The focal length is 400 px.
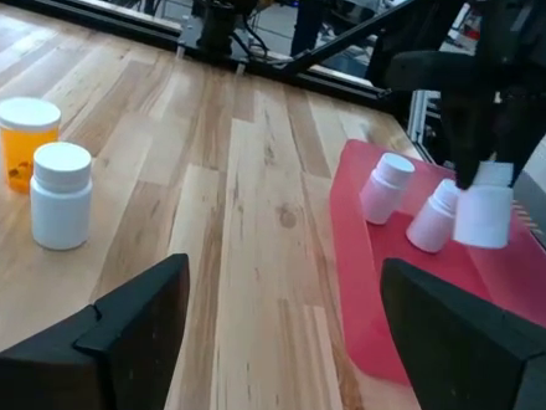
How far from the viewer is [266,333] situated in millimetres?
292

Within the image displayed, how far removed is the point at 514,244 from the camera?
409 millimetres

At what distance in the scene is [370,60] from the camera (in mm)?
796

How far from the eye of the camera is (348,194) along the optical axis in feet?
1.253

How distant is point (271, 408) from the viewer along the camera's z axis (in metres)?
0.247

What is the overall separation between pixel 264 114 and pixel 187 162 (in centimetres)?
20.5

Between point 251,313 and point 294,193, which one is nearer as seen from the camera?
point 251,313

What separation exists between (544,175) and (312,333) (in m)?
3.774

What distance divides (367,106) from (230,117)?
1.114 ft

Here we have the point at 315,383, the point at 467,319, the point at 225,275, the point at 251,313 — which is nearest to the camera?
the point at 467,319

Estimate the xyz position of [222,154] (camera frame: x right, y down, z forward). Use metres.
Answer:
(-0.059, -0.059, 0.472)

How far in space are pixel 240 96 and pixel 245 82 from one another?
0.213 feet

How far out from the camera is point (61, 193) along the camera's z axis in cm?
26.4

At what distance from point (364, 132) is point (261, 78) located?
0.208 meters

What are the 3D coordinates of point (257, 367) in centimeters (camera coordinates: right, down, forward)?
(-1.1, 10.8, 26.7)

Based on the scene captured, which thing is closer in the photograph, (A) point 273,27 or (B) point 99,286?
(B) point 99,286

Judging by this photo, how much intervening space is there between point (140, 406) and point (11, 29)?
683mm

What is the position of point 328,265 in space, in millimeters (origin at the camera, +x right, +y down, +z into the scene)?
(51, 56, 374)

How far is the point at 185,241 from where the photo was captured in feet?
1.113

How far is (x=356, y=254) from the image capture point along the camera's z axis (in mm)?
323

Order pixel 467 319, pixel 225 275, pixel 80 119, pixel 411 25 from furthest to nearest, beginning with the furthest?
pixel 411 25 > pixel 80 119 > pixel 225 275 > pixel 467 319

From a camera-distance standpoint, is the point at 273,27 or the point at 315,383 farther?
the point at 273,27

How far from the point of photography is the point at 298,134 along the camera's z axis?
1.911 ft
